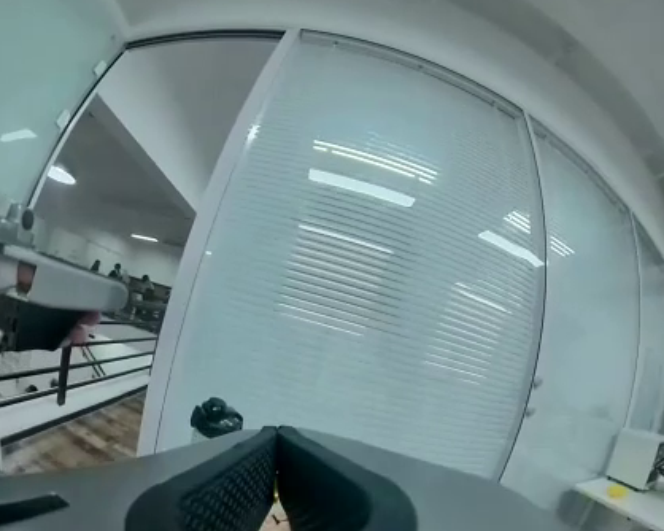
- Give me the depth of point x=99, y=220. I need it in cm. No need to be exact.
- 344cm from the camera.
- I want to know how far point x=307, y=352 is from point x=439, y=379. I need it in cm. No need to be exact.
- Close to 37cm.
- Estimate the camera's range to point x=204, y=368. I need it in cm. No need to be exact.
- Point x=204, y=368 sits about 50cm away.
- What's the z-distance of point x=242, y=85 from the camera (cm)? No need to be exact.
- Estimated at 184cm.
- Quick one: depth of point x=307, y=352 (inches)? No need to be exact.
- 22in from the camera.
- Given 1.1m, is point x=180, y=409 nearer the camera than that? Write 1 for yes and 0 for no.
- 1
